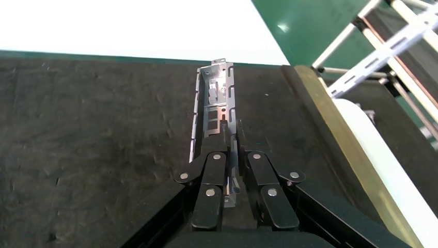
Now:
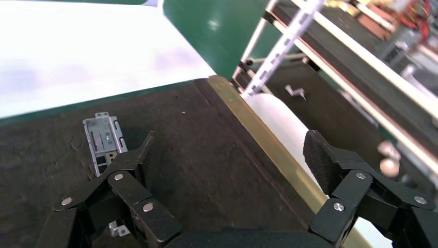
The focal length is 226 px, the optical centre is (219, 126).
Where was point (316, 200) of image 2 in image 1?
[400, 233]
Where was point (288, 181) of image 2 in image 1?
[369, 201]
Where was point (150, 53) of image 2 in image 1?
[231, 34]
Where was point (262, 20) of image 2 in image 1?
[350, 25]
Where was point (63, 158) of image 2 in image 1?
[148, 106]
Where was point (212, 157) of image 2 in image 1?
[289, 149]
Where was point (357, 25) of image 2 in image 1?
out of view
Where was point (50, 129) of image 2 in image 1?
[141, 76]
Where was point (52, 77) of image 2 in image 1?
[143, 35]
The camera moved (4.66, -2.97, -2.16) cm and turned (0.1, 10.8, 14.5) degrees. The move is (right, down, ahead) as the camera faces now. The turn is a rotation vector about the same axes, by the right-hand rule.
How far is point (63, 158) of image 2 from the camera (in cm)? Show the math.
In image 1: (148, 106)
Lens distortion: small
With the camera's turn undone = (148, 106) rotated by (-0.1, -10.8, -14.5) degrees = (95, 130)
Disparity in x = 95 - 63 = 32 px
Pixels from centre = 95 - 219 = -124 px
Depth = (focal length × move right - pixels from centre × move ahead) / disparity = (226 × 4.66 - (-124) × (-2.16)) / 32 = (1053.16 - 267.84) / 32 = 785.32 / 32 = 24.5 cm
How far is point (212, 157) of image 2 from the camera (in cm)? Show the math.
In image 1: (289, 149)
Lens distortion: small
With the camera's turn undone = (289, 149) rotated by (-0.1, -10.8, -14.5) degrees = (248, 136)
Disparity in x = 248 - 212 = 36 px
Pixels from centre = 248 - 219 = 29 px
Depth = (focal length × move right - pixels from centre × move ahead) / disparity = (226 × 4.66 - 29 × (-2.16)) / 36 = (1053.16 - (-62.64)) / 36 = 1115.8 / 36 = 31.0 cm
